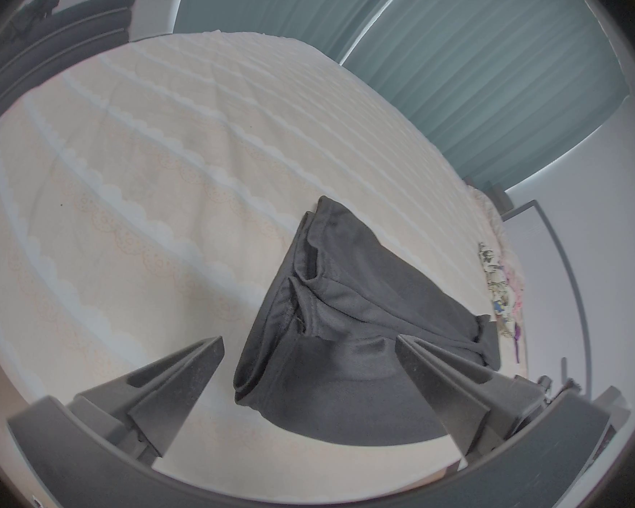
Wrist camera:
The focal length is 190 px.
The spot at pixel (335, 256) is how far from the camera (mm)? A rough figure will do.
180 millimetres
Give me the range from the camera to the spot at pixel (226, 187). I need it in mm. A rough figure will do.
157 millimetres
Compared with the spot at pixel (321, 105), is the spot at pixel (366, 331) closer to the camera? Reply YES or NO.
YES
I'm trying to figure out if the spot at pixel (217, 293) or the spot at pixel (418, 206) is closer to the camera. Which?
the spot at pixel (217, 293)
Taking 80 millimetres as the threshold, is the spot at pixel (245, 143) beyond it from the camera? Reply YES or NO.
YES
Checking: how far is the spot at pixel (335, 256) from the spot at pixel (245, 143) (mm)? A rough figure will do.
165 millimetres
